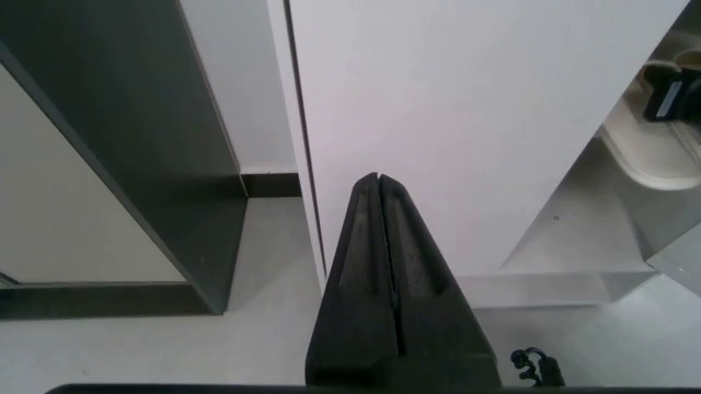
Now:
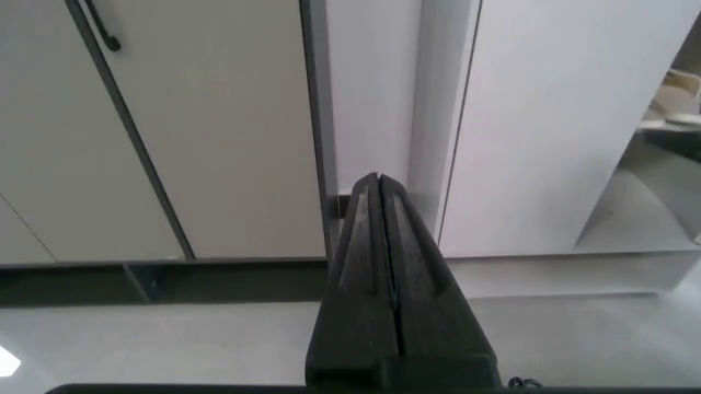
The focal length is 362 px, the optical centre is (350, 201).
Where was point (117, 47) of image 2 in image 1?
out of view
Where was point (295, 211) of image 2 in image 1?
[106, 239]
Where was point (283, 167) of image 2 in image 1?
[51, 193]
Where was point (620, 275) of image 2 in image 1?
[563, 283]
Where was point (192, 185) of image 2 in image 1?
out of view
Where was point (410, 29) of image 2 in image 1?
out of view
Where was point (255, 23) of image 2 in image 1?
out of view
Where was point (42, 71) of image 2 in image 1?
out of view
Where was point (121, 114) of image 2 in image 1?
out of view
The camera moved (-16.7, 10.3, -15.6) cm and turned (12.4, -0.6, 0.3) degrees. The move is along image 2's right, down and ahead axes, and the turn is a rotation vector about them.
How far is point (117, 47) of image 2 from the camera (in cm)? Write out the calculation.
Same point in image 1: out of view, so can't triangulate
Estimated depth ≈ 36.2 cm
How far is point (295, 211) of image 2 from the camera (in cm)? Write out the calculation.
Same point in image 1: (106, 239)
Lens distortion: small
Without the rotation = (106, 239) rotated by (-12.4, 0.6, -0.3) degrees = (100, 322)
Parallax in x = 100 − 295 = -195 px
Pixels from centre = 100 − 350 = -250 px
Depth = (focal length × move right − pixels from centre × move ahead) ÷ parallax = (362 × (-16.7) − (-250) × (-15.6)) ÷ (-195) = (-6045.4 − 3900) ÷ (-195) = -9945.4 ÷ (-195) = 51.0 cm
